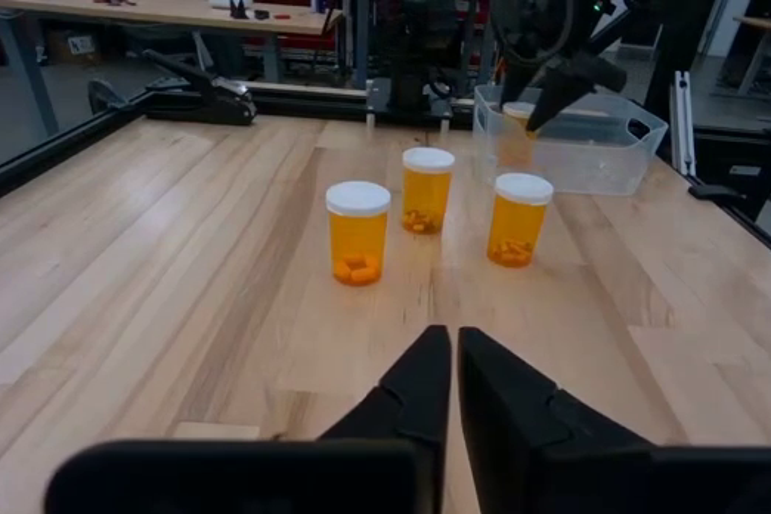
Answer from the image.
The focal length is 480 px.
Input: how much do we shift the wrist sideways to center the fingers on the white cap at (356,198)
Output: Left by 0.054 metres
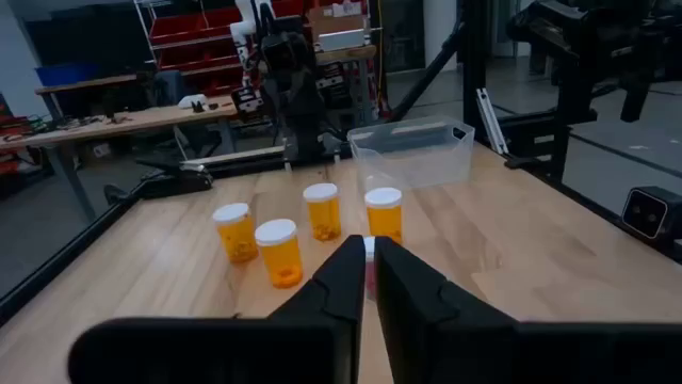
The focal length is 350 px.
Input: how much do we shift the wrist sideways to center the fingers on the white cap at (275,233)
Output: Left by 0.086 metres
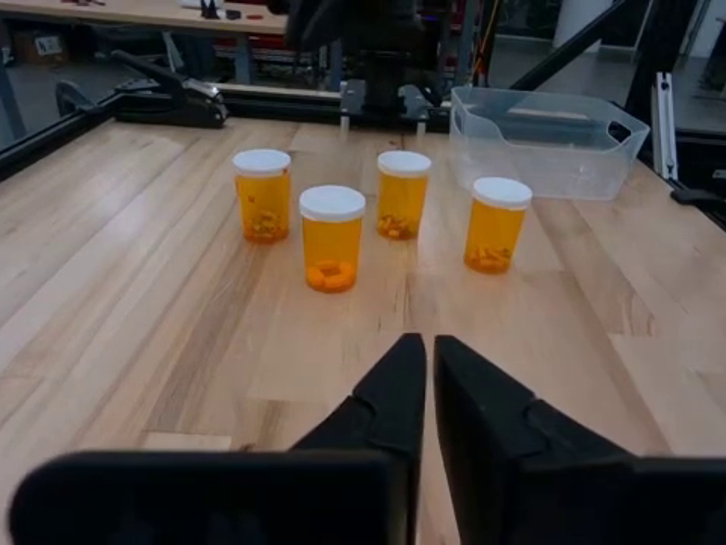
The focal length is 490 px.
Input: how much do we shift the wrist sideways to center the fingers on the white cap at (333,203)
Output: Left by 0.052 metres
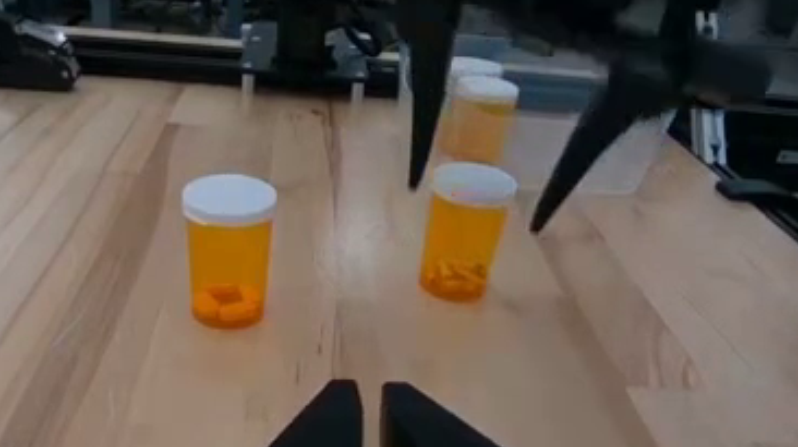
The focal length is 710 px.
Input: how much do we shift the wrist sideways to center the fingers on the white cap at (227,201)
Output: Left by 0.054 metres
